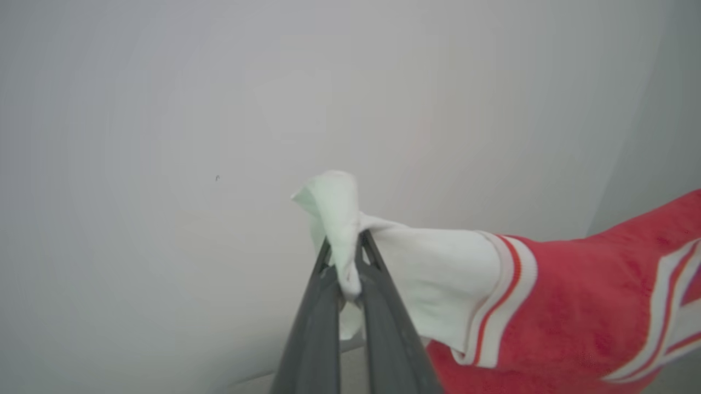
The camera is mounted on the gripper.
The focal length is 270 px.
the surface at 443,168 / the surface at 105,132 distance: 0.489 m
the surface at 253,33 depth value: 0.321 m
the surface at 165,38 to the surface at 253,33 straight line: 0.099 m
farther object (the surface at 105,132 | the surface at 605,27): the surface at 605,27
